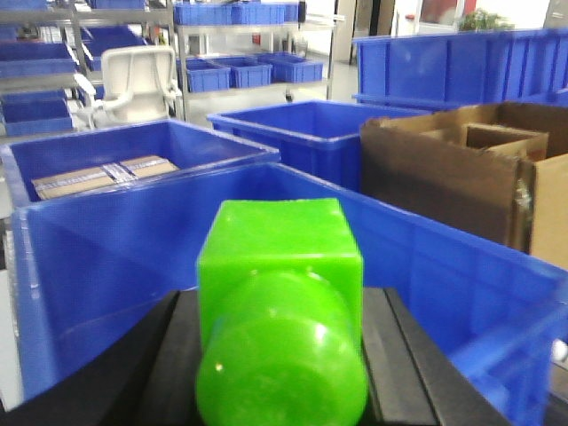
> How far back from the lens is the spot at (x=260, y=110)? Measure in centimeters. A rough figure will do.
Close to 106 centimeters.
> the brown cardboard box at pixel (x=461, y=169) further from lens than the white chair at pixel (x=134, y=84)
no
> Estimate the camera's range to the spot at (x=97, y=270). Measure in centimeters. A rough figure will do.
Roughly 51 centimeters from the viewpoint.
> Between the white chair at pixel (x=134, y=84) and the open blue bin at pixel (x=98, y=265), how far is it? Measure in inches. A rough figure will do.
~69 inches
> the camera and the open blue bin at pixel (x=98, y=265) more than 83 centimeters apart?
no
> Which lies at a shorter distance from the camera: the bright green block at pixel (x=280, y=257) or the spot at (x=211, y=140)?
The bright green block at pixel (x=280, y=257), it seems.
